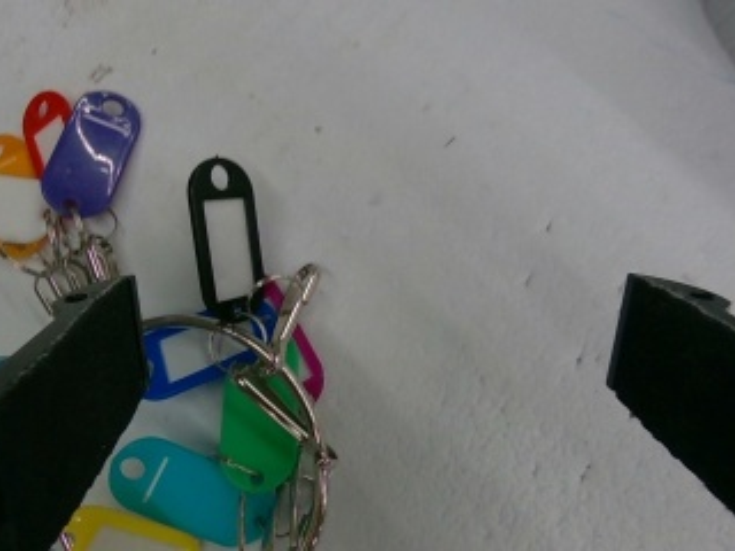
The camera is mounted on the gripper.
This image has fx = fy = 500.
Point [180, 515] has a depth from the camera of 132 mm.
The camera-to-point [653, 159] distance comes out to 171 mm.
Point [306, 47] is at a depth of 175 mm.
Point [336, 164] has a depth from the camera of 167 mm.
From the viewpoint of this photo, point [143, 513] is 131 mm away.
